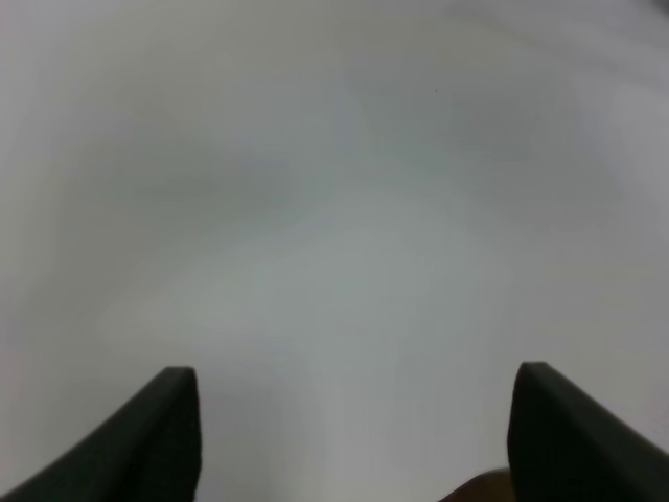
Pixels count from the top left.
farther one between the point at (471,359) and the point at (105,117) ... point at (105,117)
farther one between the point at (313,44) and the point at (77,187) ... point at (313,44)
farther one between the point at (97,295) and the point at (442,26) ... point at (442,26)
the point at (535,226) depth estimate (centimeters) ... 39.7
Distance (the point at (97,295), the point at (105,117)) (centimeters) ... 12.8
